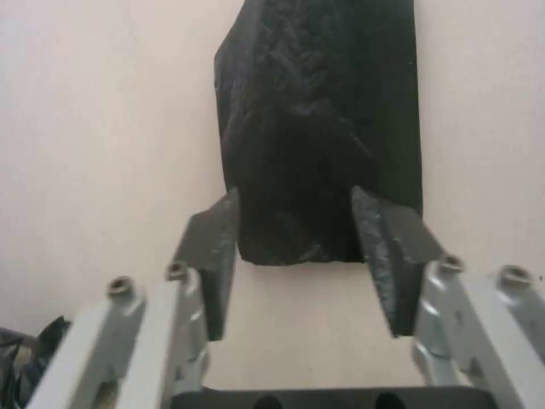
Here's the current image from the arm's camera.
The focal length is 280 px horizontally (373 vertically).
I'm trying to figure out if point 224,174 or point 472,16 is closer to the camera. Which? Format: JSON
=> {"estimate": "point 472,16"}
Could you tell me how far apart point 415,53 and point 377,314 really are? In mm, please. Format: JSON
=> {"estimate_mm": 331}
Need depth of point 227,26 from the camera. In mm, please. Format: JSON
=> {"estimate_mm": 382}
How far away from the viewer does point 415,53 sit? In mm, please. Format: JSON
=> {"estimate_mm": 329}
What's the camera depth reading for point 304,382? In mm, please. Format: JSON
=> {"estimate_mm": 616}
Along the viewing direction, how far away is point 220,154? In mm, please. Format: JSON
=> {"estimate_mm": 462}
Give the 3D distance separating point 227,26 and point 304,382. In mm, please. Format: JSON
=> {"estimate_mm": 556}
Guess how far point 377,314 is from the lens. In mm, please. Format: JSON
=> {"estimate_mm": 496}
